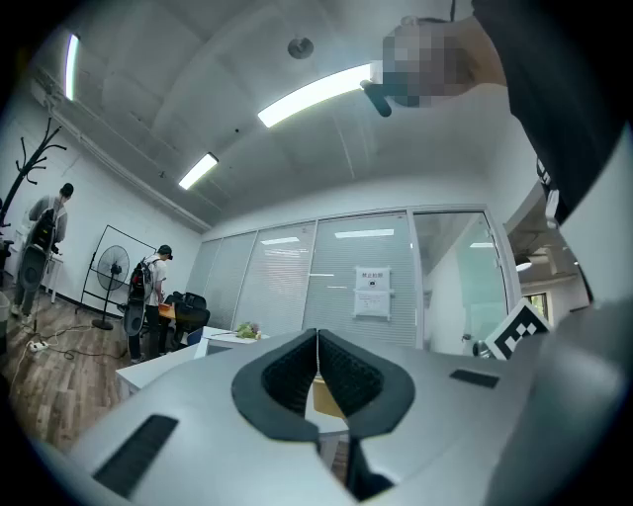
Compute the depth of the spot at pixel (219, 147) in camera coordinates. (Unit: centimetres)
251.4 cm
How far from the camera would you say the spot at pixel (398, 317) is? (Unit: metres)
1.278 m
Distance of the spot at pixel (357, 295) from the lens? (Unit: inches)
59.9 in
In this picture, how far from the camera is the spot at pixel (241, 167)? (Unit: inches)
117.6 in
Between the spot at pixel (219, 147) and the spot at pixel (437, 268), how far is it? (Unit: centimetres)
437.7 cm
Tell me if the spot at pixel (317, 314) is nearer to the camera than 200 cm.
yep
